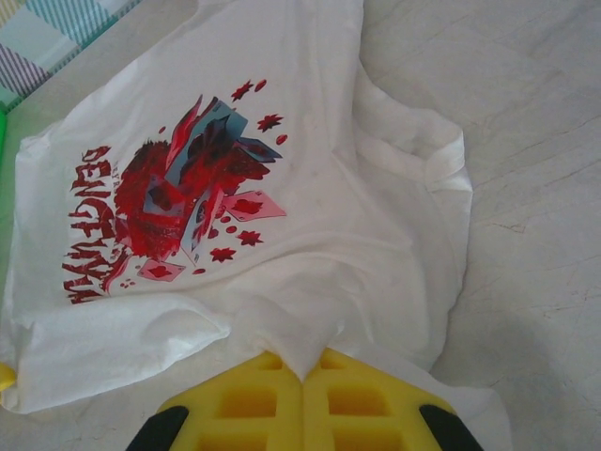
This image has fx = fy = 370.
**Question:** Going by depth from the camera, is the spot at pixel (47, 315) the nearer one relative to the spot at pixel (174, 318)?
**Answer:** no

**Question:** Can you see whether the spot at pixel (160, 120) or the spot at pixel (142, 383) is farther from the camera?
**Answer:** the spot at pixel (160, 120)

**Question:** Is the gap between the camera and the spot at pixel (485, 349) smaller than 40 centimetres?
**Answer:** yes

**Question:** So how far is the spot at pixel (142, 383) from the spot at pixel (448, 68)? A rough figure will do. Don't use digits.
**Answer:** thirty-seven centimetres

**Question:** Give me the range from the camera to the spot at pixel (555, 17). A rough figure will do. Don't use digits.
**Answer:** twenty-four centimetres

